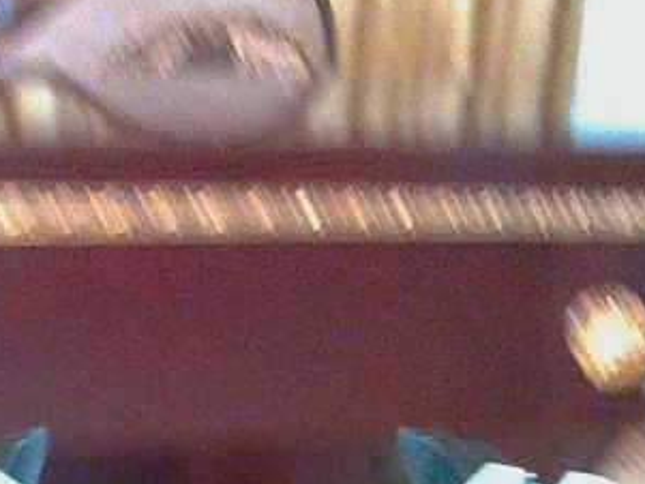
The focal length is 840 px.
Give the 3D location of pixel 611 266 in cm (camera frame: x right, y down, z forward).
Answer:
(13.6, 1.2, 42.7)

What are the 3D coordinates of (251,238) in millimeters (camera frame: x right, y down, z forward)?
(-32, -1, 372)

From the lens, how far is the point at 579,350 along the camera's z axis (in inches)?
17.21

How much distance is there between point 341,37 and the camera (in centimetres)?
256.0

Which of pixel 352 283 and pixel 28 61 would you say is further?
pixel 28 61

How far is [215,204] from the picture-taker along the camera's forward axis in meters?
0.363

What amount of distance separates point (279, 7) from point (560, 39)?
1.212 m

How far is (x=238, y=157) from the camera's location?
14.21 inches

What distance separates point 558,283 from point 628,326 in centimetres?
4.7

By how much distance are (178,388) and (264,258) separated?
0.242 feet

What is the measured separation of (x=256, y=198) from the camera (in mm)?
367

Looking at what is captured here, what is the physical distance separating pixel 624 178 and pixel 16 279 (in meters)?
0.280

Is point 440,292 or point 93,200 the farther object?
point 440,292

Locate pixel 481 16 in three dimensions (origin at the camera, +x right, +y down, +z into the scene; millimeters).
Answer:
(467, -683, 2651)

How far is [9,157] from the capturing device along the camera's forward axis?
0.334 m

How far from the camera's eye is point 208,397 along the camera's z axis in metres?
0.391

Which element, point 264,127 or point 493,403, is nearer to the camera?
point 264,127

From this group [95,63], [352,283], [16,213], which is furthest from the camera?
[95,63]

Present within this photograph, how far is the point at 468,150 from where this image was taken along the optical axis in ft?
1.272

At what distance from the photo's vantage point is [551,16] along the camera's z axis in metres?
2.751

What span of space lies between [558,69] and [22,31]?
1719mm

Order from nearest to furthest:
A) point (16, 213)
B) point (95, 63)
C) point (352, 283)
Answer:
point (16, 213) → point (352, 283) → point (95, 63)

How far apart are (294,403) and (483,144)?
0.147 meters
